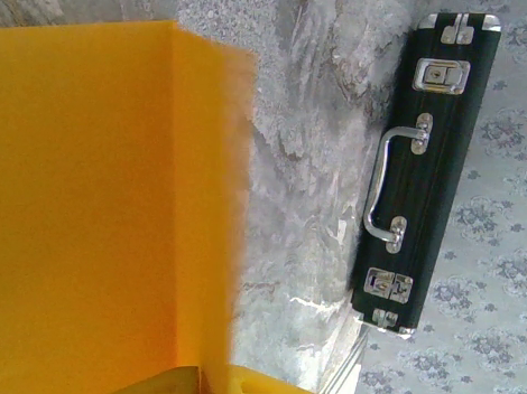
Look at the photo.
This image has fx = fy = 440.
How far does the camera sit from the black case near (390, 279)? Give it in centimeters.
42.4 centimeters.

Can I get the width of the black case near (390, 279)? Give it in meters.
0.071 meters.

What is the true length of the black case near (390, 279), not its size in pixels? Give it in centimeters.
29.1 centimeters.

